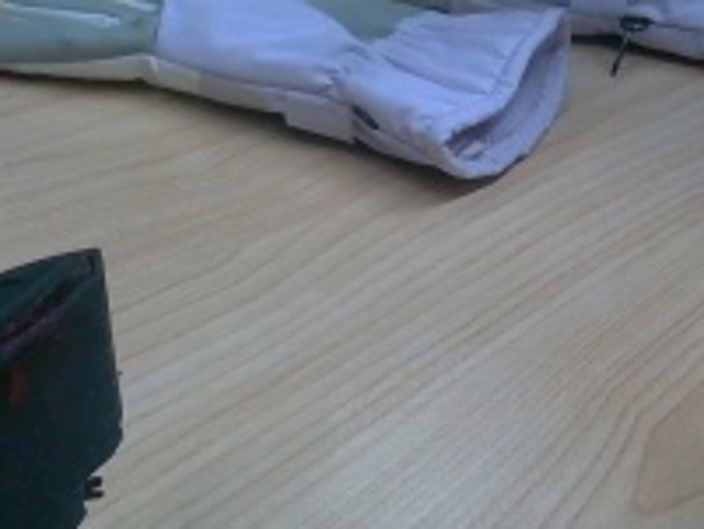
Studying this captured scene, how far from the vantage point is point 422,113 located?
236mm

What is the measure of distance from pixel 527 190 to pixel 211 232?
10.5 centimetres

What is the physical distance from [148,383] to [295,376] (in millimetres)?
34

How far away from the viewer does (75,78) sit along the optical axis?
0.33 metres

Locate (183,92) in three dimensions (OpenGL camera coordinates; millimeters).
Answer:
(-69, 71, -321)

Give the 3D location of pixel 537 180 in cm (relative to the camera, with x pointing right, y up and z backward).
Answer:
(6.5, 2.9, -26.1)

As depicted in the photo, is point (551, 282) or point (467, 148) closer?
point (551, 282)

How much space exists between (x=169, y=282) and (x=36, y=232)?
0.165 feet

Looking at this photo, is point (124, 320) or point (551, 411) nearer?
point (551, 411)

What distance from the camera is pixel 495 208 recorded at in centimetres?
24.7

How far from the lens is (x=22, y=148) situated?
0.921 ft

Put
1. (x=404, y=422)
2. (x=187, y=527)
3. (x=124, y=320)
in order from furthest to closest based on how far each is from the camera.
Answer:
(x=124, y=320), (x=404, y=422), (x=187, y=527)

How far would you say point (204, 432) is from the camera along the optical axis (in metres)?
0.17

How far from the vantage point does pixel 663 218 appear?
24.1cm

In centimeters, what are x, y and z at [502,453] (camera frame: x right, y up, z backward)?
(3.3, -4.1, -16.5)

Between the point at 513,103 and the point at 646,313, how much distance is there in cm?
9.2

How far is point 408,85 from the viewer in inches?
9.79

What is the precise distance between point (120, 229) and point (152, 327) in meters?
0.05

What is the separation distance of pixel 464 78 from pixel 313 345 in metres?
0.11

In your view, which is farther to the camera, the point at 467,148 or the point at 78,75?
the point at 78,75

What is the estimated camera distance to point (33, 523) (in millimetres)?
76

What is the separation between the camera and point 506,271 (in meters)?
0.22

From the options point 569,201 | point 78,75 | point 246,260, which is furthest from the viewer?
point 78,75
